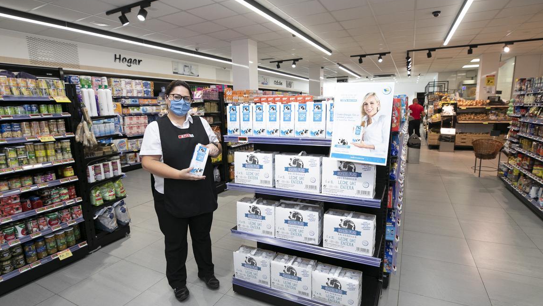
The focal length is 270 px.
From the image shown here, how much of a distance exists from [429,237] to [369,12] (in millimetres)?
4592

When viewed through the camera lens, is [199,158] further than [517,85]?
No

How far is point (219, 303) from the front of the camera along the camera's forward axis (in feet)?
8.34

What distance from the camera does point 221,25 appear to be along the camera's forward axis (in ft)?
21.1

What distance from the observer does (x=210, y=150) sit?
7.60ft

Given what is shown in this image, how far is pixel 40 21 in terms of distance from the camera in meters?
5.48

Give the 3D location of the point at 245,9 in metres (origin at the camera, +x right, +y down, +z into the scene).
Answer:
(-0.52, -2.84, 5.41)

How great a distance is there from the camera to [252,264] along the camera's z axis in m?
2.49

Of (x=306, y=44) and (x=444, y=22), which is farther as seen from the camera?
(x=306, y=44)

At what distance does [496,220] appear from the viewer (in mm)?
4148

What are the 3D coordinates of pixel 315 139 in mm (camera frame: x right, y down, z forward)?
(354, -113, 2212)

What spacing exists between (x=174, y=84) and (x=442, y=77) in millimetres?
22505

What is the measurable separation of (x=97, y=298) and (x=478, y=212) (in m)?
5.44

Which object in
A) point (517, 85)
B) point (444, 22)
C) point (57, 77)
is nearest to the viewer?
point (57, 77)

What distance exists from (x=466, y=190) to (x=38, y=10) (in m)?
9.07

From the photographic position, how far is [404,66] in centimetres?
1451

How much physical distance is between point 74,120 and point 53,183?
2.51ft

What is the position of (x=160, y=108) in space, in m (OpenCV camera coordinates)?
(-3.58, -1.42, 8.81)

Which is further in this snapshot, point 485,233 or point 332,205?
point 485,233

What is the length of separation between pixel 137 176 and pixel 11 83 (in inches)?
197

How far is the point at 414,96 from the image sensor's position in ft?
86.7

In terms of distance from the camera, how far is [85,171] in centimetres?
339

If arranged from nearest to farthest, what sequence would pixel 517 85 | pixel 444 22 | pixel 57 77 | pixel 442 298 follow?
pixel 442 298, pixel 57 77, pixel 517 85, pixel 444 22
